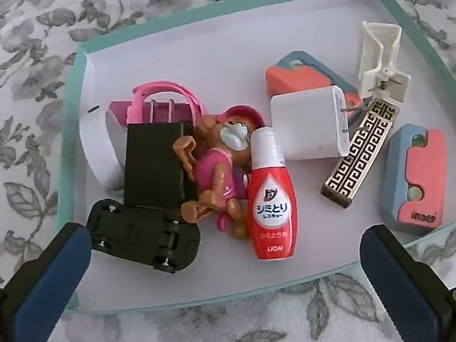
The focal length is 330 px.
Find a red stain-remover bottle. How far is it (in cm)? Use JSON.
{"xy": [271, 200], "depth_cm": 17.1}
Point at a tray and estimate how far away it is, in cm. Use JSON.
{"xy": [253, 29], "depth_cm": 28.4}
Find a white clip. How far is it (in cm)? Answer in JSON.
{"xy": [381, 75], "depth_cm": 19.1}
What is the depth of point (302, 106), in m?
0.186
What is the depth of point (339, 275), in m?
0.171
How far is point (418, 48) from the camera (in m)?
0.229
